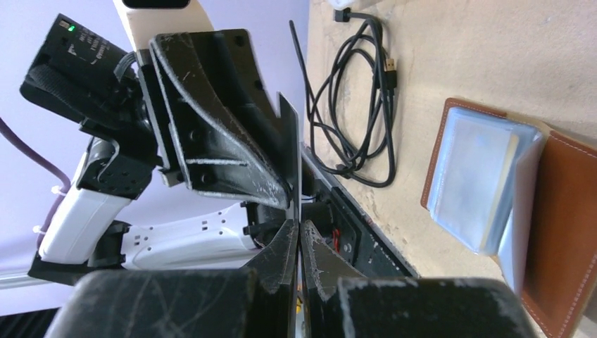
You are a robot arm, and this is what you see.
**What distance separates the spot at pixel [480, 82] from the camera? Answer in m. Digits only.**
0.228

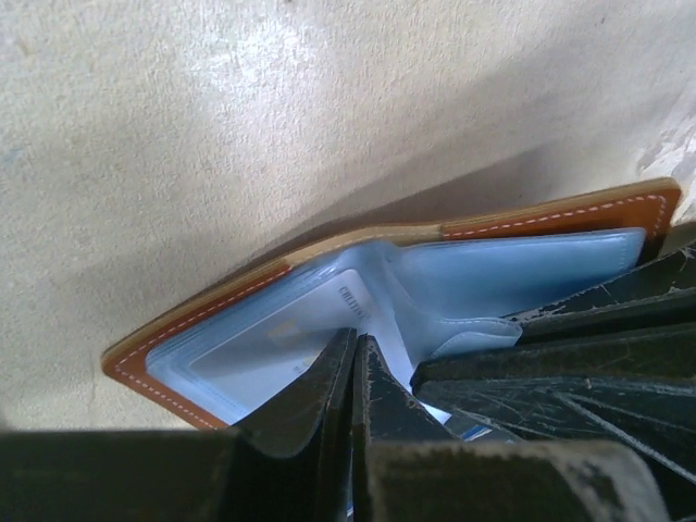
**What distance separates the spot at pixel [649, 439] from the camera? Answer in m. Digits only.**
0.104

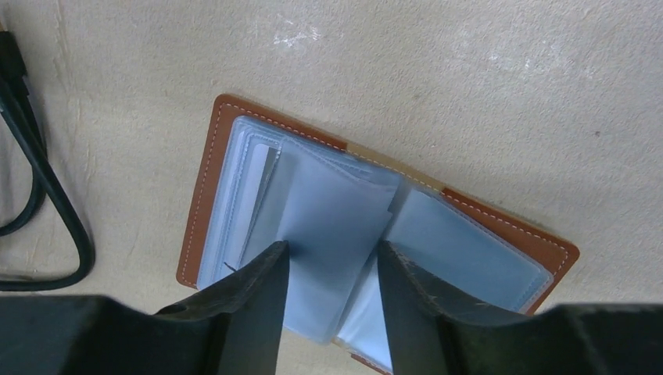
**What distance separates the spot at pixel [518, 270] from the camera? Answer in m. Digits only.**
0.135

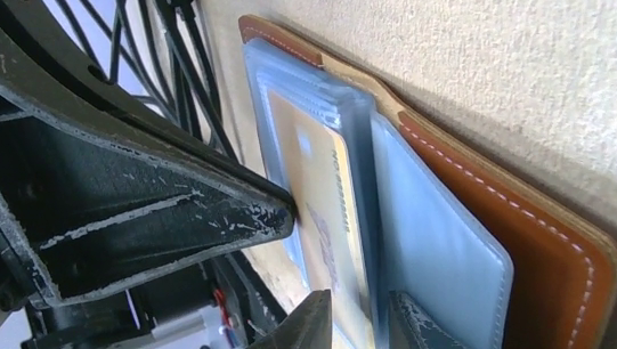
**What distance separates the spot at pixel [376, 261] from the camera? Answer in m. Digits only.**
0.140

